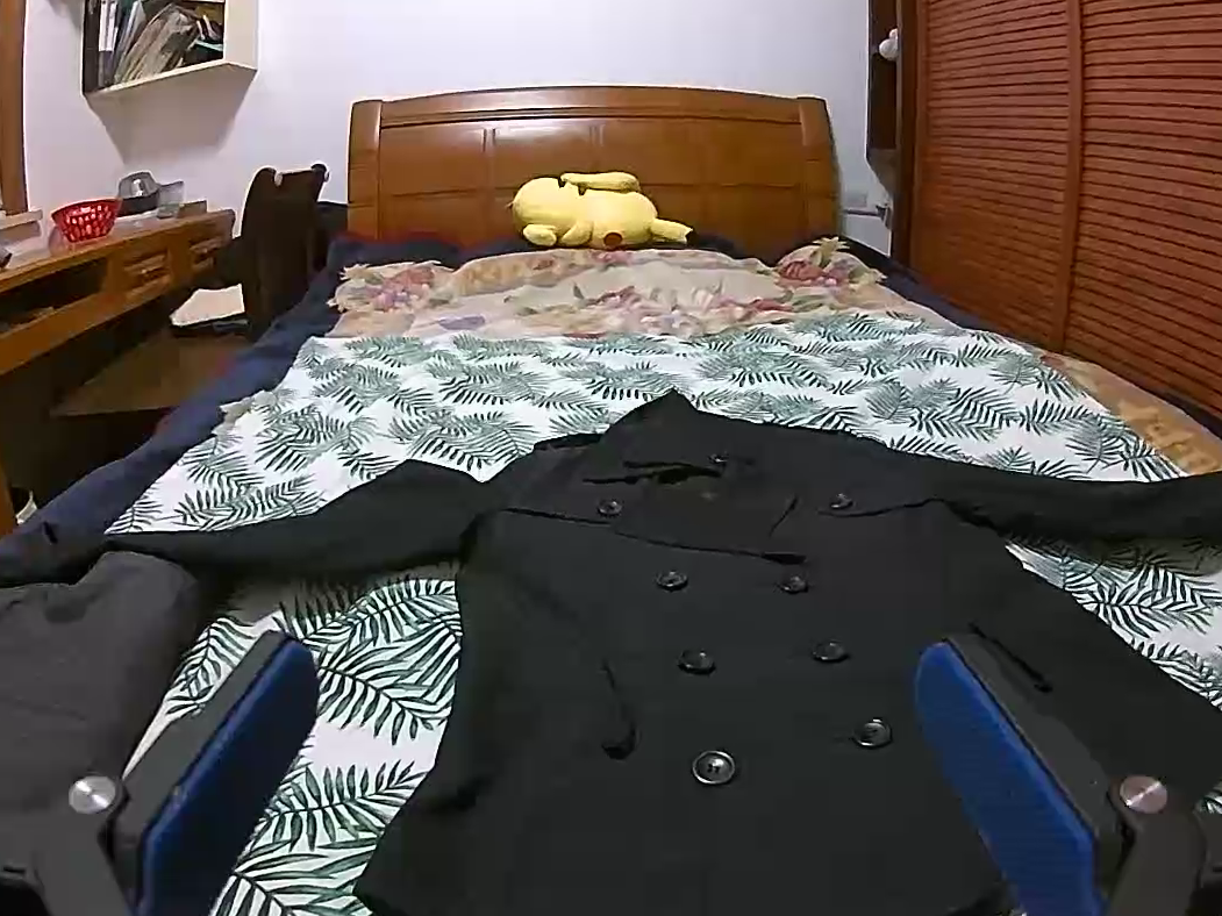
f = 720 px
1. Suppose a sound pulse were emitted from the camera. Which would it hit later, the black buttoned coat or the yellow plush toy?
the yellow plush toy
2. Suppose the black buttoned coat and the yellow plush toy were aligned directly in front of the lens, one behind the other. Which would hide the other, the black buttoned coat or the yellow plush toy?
the black buttoned coat
